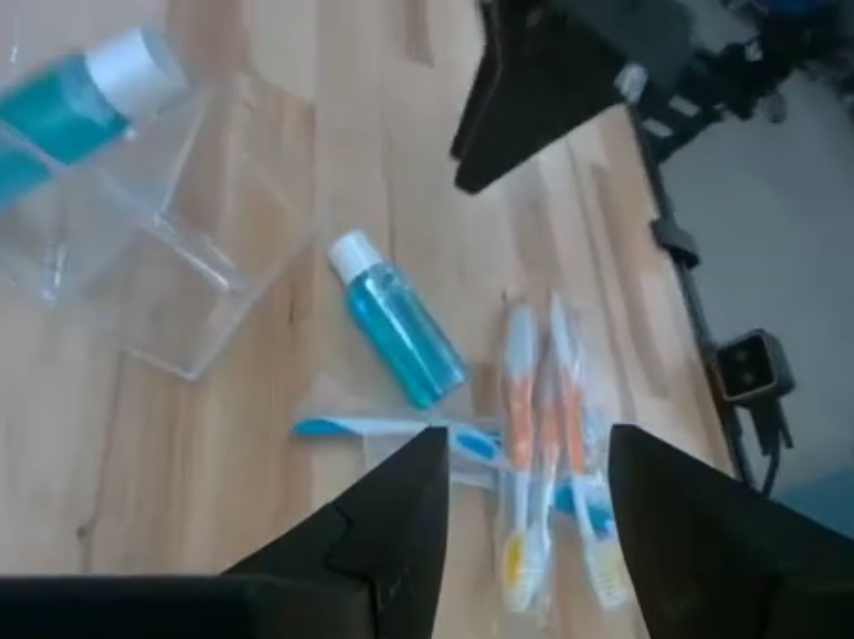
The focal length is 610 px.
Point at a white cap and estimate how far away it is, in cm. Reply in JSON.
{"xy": [134, 68], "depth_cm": 18.8}
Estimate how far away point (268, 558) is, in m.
0.061
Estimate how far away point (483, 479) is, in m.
0.306
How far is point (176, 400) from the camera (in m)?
0.235
